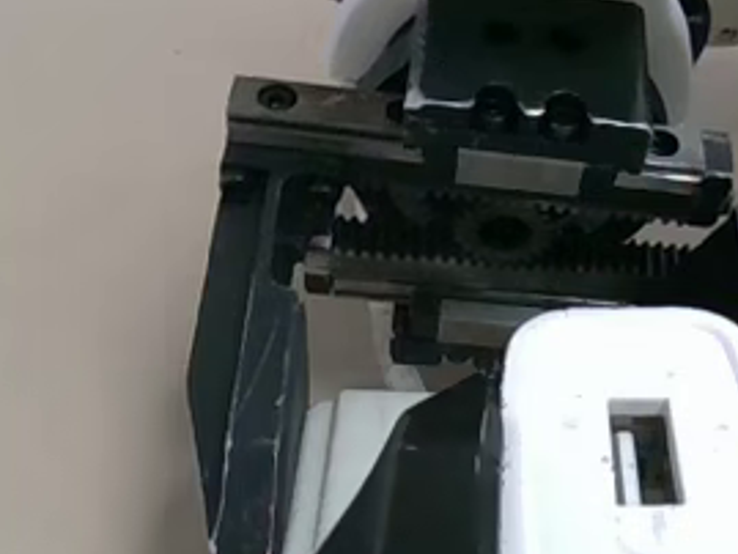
lens-to-spot at (369, 45) distance: 7 in
lens-to-spot at (492, 237) distance: 7 in
lens-to-spot at (580, 100) distance: 6 in
lens-to-spot at (692, 220) distance: 6 in
lens-to-spot at (497, 17) distance: 6 in
lens-to-spot at (451, 72) distance: 6 in
depth to the spot at (358, 26): 7 in
